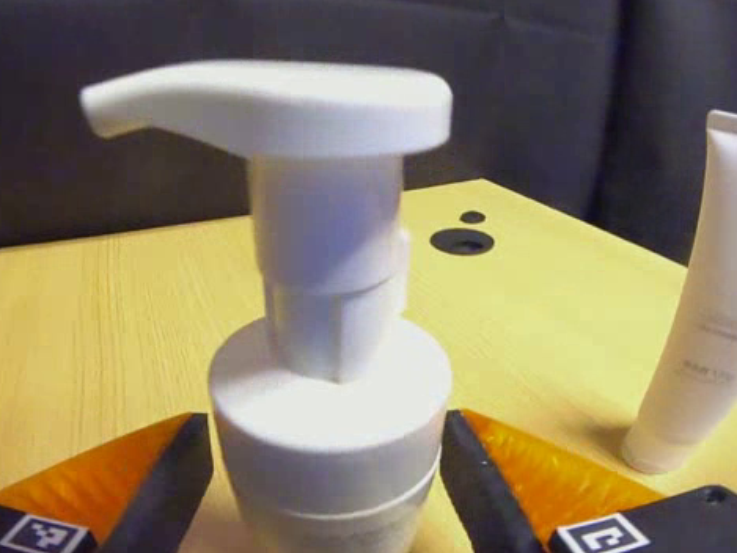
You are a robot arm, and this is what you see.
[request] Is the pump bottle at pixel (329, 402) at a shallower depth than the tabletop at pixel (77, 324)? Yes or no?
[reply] yes
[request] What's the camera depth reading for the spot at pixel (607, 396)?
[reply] Estimated at 28.6 centimetres.
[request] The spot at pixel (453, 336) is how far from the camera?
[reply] The spot at pixel (453, 336) sits about 33.6 centimetres away.
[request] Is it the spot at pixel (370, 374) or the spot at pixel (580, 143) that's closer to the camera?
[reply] That would be the spot at pixel (370, 374).
